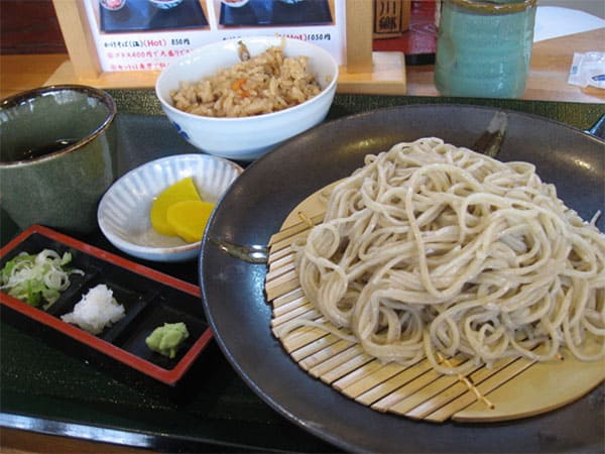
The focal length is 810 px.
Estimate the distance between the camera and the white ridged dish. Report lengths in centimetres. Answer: 53.7 cm
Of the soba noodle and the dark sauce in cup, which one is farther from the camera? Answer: The dark sauce in cup
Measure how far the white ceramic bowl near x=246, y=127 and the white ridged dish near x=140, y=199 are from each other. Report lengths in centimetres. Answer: 8.5 cm
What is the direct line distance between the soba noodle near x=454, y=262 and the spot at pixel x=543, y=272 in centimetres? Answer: 4.8 cm
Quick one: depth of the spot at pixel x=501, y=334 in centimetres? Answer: 42.3 cm
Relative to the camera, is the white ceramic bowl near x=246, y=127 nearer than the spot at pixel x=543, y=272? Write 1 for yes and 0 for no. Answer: 0
